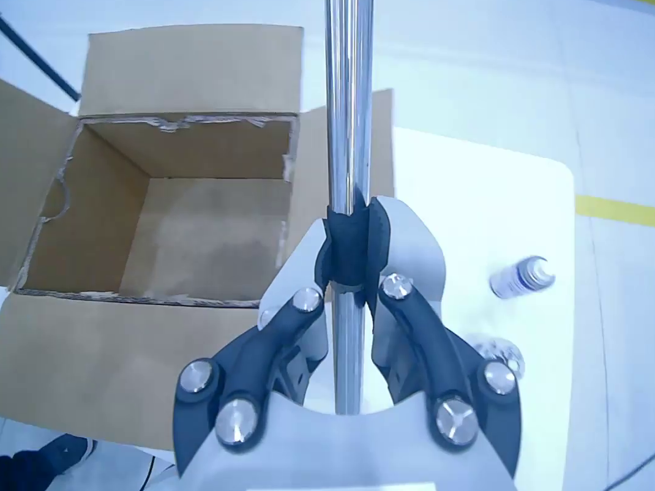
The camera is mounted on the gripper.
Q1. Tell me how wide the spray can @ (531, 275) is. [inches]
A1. 1.6

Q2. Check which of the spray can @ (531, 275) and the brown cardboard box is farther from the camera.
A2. brown cardboard box

